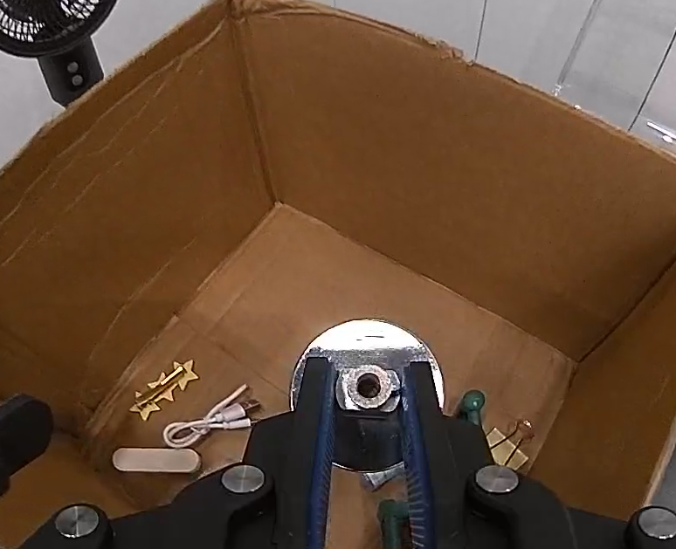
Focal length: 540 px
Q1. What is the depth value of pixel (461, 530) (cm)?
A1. 7.1 cm

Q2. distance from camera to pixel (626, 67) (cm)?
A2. 97.8 cm

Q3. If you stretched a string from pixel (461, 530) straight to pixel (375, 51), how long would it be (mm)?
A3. 240 mm

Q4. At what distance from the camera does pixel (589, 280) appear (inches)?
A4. 11.5 in

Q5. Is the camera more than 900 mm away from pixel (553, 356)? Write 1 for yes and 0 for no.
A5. 0

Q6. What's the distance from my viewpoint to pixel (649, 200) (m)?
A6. 0.220 m

